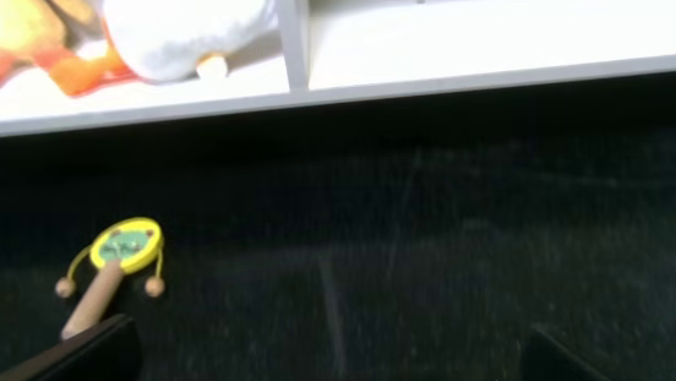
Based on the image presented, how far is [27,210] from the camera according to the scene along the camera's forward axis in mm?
339

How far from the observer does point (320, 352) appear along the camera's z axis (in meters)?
0.222

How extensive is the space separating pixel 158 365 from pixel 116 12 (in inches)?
8.90

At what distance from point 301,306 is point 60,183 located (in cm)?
27.0

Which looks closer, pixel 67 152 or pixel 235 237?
pixel 235 237

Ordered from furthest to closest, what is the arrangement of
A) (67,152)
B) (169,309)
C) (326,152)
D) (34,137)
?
(34,137), (67,152), (326,152), (169,309)

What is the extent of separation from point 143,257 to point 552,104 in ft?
1.214

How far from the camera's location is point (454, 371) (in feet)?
0.683

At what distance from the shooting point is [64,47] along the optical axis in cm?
33.3

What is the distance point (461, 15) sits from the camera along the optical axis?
1.141ft

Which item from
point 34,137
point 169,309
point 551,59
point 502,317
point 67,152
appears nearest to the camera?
point 502,317

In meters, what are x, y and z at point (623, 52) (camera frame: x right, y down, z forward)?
(0.197, -0.095, 0.280)

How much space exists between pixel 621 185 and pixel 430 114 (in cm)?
16.3

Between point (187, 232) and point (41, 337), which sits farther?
point (187, 232)

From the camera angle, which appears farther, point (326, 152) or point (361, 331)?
point (326, 152)

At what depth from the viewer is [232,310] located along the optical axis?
24.8 centimetres

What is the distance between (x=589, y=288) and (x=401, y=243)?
11.6 cm

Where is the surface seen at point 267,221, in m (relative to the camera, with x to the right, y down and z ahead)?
(-0.053, 0.023, 0.302)

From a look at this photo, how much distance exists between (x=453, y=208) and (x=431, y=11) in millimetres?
182

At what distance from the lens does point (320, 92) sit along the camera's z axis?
0.282 meters

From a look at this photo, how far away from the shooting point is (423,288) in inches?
9.75

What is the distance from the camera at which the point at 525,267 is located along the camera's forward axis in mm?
254

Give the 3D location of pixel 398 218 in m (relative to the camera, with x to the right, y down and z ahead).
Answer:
(0.044, 0.021, 0.293)
